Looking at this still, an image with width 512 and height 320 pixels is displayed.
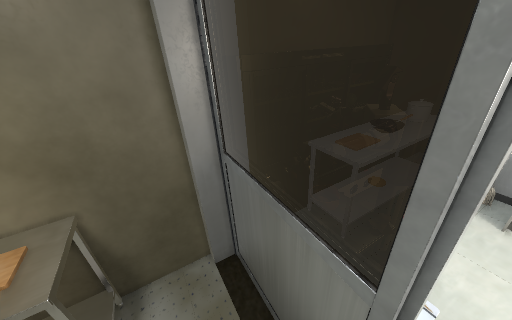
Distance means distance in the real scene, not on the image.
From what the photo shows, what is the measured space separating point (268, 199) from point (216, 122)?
66.9 cm

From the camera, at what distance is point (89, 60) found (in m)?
1.093

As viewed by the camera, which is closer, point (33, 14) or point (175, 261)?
point (33, 14)

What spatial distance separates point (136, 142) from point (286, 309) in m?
1.408

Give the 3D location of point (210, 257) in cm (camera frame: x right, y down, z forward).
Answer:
(-44.5, 95.4, 202.6)

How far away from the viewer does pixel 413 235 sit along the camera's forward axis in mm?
429

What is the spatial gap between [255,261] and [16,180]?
1514mm

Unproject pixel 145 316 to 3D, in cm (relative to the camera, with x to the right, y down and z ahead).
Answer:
(-85.3, 120.8, 159.7)

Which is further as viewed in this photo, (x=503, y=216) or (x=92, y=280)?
(x=503, y=216)

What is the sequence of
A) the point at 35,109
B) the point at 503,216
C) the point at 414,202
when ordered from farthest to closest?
the point at 503,216 > the point at 35,109 > the point at 414,202

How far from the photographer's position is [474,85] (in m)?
0.292

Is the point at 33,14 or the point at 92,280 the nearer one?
the point at 33,14

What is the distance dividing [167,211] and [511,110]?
1.794 meters

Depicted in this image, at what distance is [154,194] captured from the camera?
154.5 cm

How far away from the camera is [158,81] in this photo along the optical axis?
128.5cm

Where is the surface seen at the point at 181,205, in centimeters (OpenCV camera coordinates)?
(-61.0, 37.2, 169.4)

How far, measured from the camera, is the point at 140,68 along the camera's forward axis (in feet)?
3.987

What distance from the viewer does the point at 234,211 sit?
1.674 meters

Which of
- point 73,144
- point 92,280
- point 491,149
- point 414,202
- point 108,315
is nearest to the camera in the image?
point 491,149

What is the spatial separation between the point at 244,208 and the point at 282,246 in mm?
442

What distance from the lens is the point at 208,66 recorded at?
1219mm

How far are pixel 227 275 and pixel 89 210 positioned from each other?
1.198m

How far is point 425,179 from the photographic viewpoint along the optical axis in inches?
14.97
